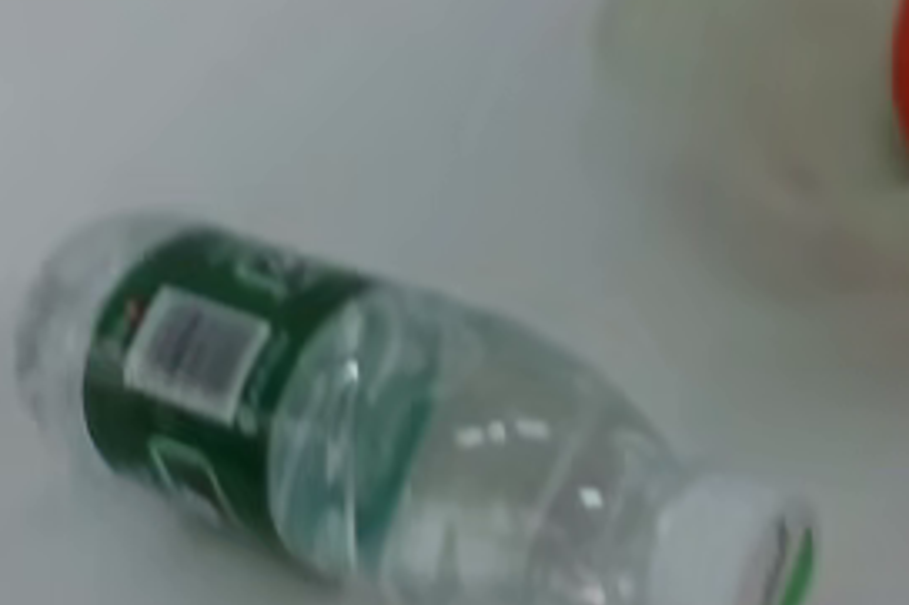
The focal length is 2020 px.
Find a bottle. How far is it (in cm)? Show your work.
Location: (382, 439)
Edges: (358, 600), (469, 305)
Size in pixels = √((469 − 358)² + (600 − 305)²) = 315 px
Actual size ≈ 6.2 cm
Depth = focal length × actual size / size in pixels = 2020 × 6.2 / 315 = 39.8 cm
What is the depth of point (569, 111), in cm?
54.0
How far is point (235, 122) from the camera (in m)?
0.58
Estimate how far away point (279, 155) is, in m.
0.56
